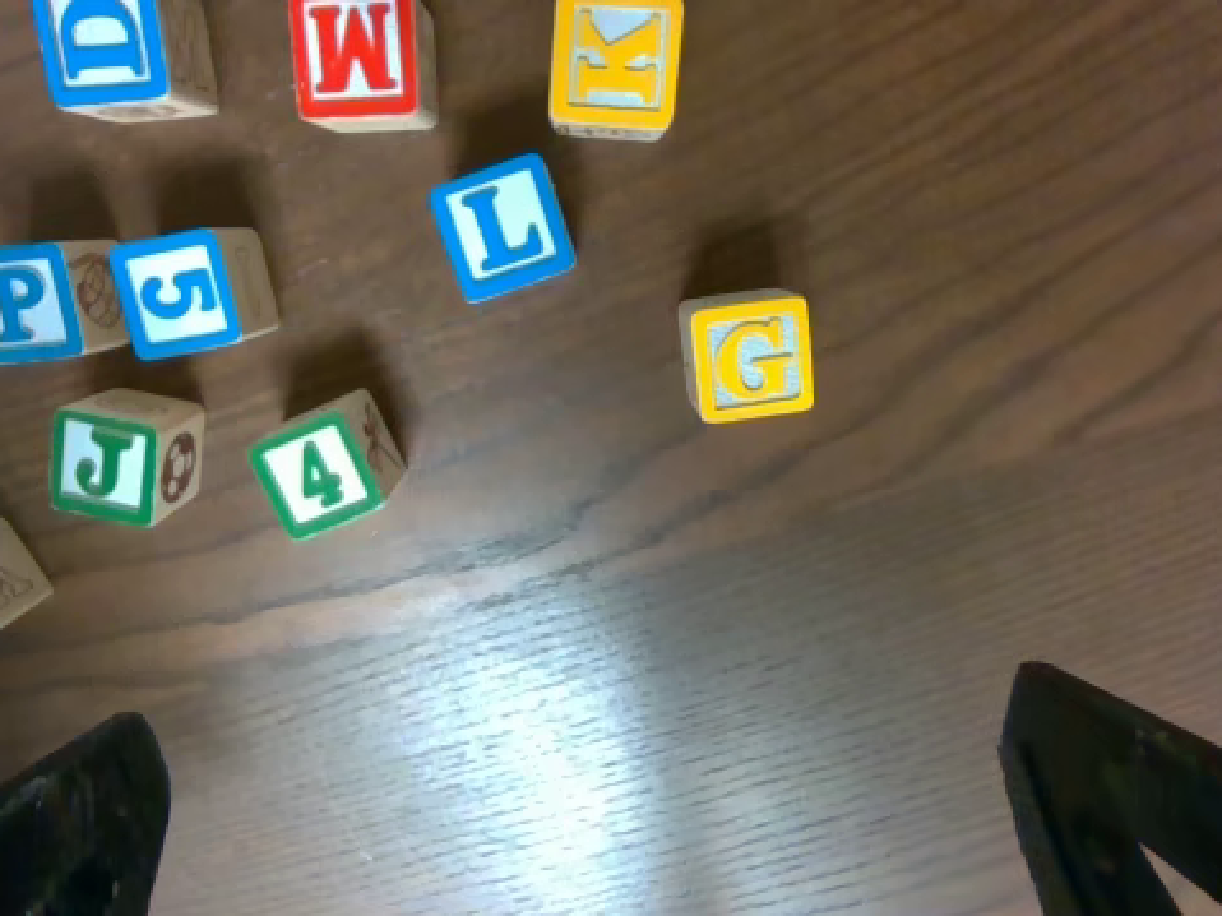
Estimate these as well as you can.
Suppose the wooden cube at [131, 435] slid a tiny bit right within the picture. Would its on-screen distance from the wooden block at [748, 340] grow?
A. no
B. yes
A
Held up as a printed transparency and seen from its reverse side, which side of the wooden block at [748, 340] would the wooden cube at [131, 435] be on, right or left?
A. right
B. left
A
